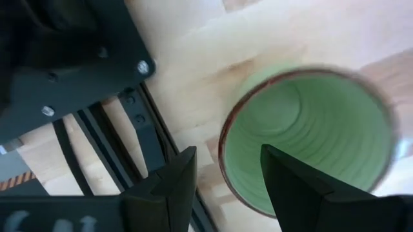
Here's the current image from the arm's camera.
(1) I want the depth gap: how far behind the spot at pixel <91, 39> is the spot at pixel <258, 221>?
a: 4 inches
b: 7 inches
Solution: a
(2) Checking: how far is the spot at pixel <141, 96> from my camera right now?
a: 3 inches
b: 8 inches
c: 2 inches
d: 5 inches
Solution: b
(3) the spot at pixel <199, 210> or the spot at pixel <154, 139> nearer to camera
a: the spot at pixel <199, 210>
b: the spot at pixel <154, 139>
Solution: b
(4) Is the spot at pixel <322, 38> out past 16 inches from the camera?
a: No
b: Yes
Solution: a
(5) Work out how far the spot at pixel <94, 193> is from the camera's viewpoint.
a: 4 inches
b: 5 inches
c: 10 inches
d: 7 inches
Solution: c
